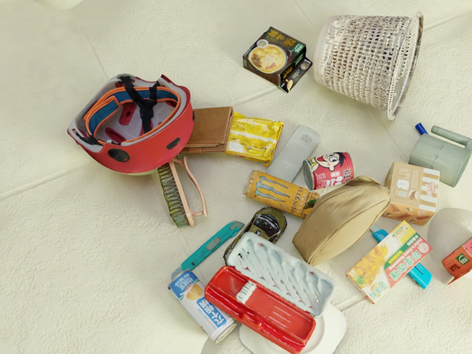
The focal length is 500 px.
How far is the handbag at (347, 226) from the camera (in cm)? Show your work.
Endpoints: (301, 256), (377, 181)
Actual size ≈ 19.4 cm
Size in pixels = √((377 - 301)² + (256 - 181)²) = 107 px
Distance = focal length × actual size / size in pixels = 500 × 19.4 / 107 = 90.7 cm
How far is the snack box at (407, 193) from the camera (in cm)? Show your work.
Endpoints: (411, 164), (411, 223)
Actual size ≈ 11.9 cm
Size in pixels = 223 - 164 = 59 px
Distance = focal length × actual size / size in pixels = 500 × 11.9 / 59 = 100.8 cm
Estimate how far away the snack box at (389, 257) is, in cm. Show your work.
Endpoints: (361, 290), (420, 234)
Actual size ≈ 15.5 cm
Size in pixels = √((420 - 361)² + (290 - 234)²) = 81 px
Distance = focal length × actual size / size in pixels = 500 × 15.5 / 81 = 95.7 cm
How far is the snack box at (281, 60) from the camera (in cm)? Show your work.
Endpoints: (253, 43), (305, 73)
Actual size ≈ 13.7 cm
Size in pixels = √((305 - 253)² + (73 - 43)²) = 60 px
Distance = focal length × actual size / size in pixels = 500 × 13.7 / 60 = 114.2 cm
